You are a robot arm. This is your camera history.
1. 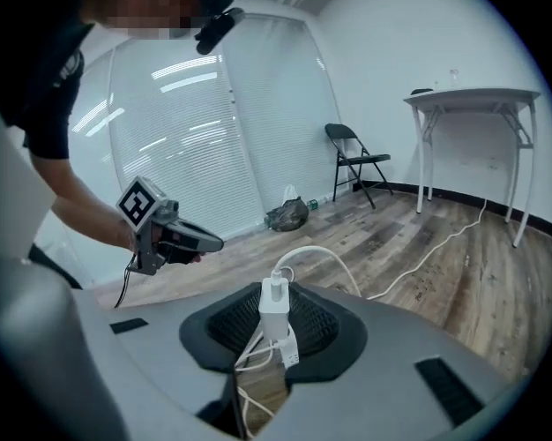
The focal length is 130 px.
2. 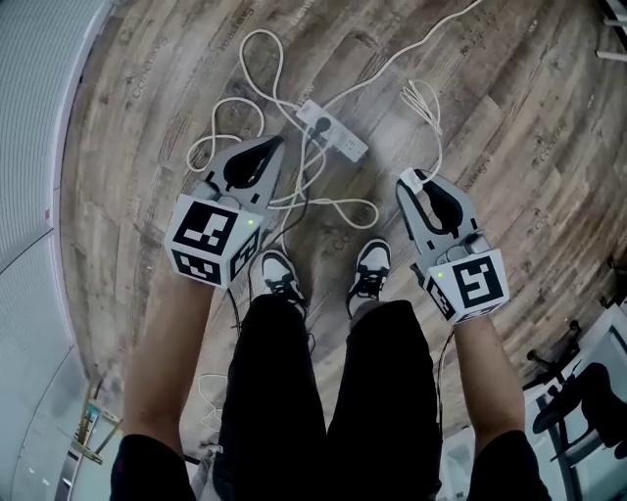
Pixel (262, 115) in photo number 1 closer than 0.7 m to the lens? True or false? false
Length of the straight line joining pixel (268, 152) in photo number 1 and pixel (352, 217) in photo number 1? 0.886 m
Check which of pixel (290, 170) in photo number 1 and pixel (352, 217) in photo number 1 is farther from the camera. pixel (290, 170) in photo number 1
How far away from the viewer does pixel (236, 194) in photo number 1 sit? 1.105 m
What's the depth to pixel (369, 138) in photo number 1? 1.183 m
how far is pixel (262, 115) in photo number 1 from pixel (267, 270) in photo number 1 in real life 1.225 m
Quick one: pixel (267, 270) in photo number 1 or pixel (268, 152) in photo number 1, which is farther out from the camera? pixel (268, 152) in photo number 1
